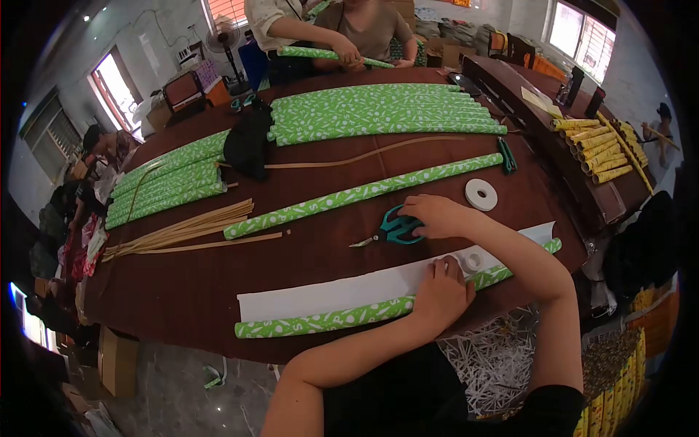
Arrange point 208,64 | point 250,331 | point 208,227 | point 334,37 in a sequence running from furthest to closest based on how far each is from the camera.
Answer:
point 208,64 → point 334,37 → point 208,227 → point 250,331

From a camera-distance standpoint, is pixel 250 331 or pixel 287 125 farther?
pixel 287 125

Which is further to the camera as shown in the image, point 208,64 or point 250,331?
point 208,64

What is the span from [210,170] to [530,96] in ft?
3.821

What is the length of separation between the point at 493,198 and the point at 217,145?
745 millimetres

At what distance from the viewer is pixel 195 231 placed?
0.438 metres

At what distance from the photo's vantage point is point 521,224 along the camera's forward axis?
1.265 feet

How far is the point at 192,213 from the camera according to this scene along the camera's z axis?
477mm

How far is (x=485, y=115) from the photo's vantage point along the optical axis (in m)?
0.571

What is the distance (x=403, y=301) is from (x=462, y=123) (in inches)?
20.42

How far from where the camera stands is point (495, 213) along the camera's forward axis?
410 millimetres

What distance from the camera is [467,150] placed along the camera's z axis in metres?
0.516

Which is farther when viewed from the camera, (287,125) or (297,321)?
(287,125)

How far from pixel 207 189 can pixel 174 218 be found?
12.8 centimetres

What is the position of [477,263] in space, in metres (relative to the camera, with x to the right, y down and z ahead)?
(0.246, 0.085, 0.371)

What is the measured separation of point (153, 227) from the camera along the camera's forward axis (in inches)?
17.84

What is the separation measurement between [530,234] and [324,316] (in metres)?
0.454

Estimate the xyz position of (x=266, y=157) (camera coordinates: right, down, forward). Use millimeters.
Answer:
(-224, -167, 560)

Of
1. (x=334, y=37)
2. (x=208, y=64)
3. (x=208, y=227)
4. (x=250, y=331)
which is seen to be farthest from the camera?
(x=208, y=64)

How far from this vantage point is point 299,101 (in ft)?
2.170

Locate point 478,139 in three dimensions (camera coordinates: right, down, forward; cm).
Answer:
(37.7, -23.3, 54.1)

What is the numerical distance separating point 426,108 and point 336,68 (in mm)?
465

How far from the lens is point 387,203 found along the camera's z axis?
0.457 meters
